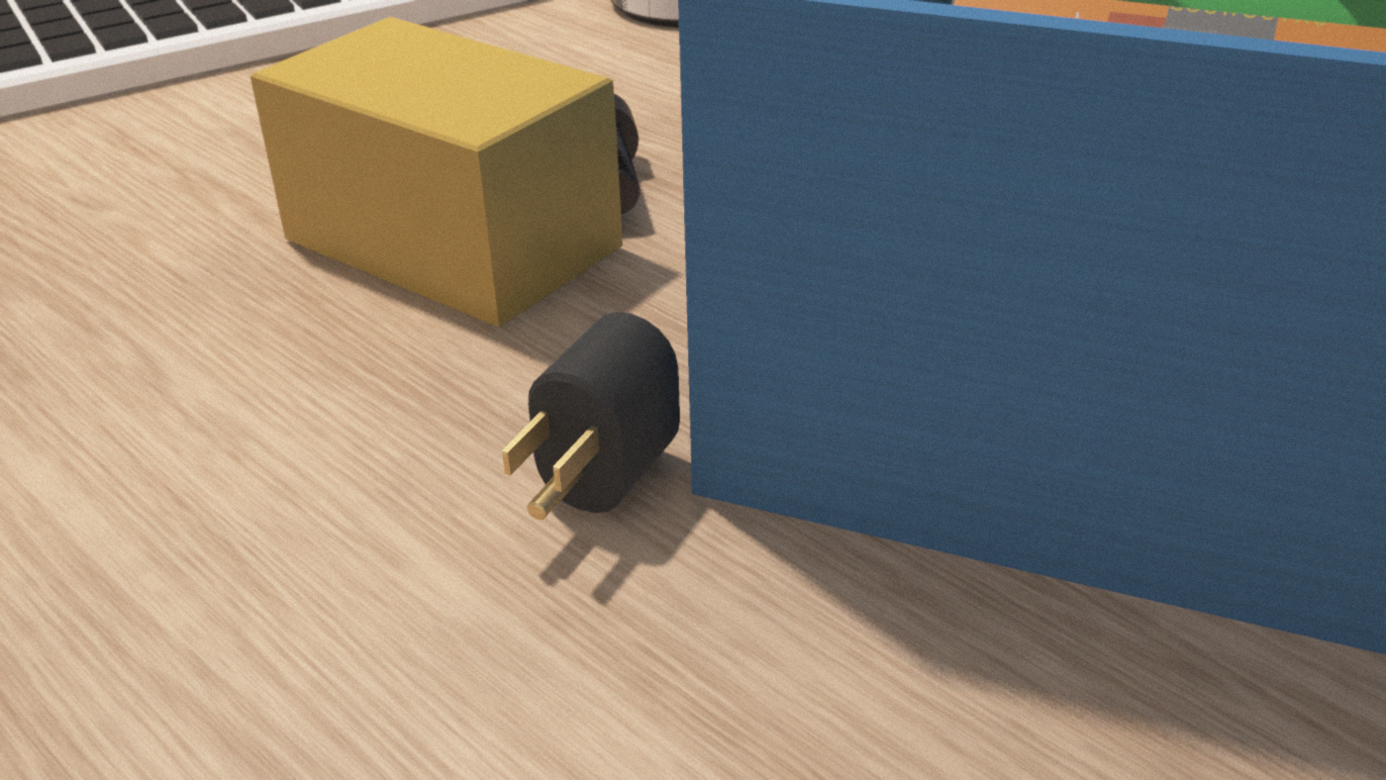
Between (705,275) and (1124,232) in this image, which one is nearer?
(1124,232)

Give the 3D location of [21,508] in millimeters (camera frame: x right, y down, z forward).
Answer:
(-156, 28, 325)

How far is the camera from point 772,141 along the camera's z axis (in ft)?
0.869

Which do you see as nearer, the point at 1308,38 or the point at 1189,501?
the point at 1189,501

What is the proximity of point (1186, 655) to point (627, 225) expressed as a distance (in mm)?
219

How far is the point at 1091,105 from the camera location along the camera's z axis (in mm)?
238

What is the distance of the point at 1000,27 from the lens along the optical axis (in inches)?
9.32

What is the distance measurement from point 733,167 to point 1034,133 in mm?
58

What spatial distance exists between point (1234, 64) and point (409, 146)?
0.216 m

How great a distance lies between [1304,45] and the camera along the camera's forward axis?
225 millimetres

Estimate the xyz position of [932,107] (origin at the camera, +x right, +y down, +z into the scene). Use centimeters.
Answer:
(4.3, -5.1, 24.9)

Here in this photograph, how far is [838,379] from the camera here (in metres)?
0.290

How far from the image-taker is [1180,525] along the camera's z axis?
27.9 cm

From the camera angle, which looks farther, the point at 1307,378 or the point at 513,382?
the point at 513,382

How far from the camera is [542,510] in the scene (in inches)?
11.73

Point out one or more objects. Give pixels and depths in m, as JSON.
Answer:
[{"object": "block", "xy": [444, 164], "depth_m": 0.363}]

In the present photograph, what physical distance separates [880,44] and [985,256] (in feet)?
0.148

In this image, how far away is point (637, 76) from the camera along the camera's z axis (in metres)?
0.525
